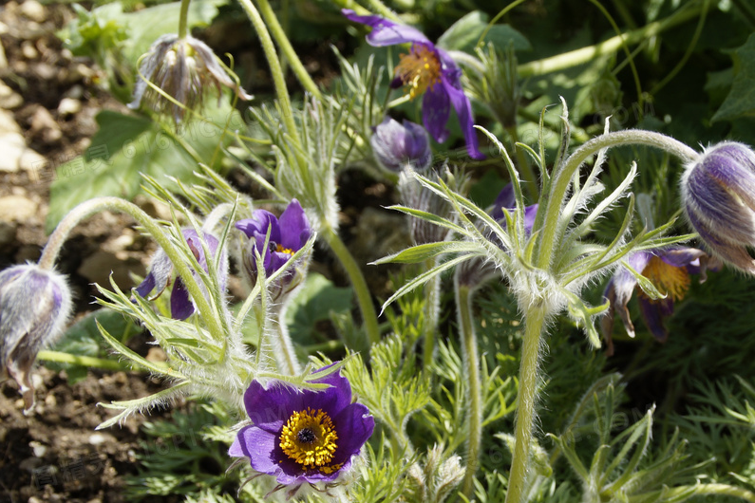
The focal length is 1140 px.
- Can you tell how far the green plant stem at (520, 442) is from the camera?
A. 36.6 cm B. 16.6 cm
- A
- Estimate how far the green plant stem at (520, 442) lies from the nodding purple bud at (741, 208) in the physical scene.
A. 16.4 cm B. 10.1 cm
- B
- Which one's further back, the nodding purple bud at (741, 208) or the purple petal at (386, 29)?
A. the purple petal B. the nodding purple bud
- A
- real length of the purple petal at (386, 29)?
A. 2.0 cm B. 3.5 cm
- B
